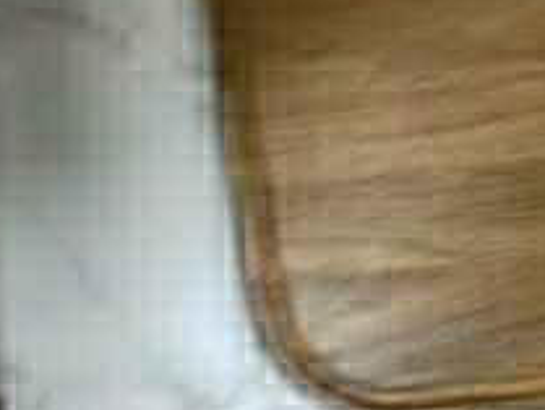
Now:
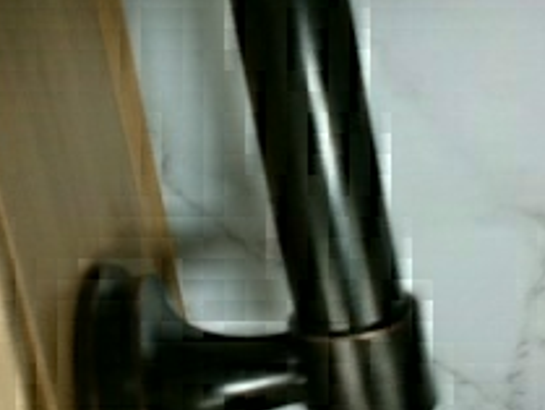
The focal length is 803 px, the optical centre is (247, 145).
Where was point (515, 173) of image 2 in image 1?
[162, 356]
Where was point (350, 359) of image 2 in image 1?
out of view
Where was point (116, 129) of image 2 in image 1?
out of view
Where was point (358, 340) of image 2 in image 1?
out of view
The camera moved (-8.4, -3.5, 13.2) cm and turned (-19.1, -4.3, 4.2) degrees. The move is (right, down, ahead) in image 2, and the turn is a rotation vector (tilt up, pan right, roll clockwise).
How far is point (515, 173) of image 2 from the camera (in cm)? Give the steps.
In image 1: (162, 356)
Lens distortion: small
With the camera's turn undone = (162, 356) rotated by (19.1, 4.3, -4.2) degrees = (230, 87)
Disparity in x = 230 - 515 = -285 px
Pixels from centre = 230 - 247 = -17 px
Depth = (focal length * move right - pixels from centre * move ahead) / disparity = (803 * (-8.4) - (-17) * 13.2) / (-285) = (-6745.2 - (-224.4)) / (-285) = -6520.8 / (-285) = 22.9 cm
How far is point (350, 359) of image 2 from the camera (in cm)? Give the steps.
In image 1: out of view, so can't triangulate
Estimated depth ~ 14.3 cm
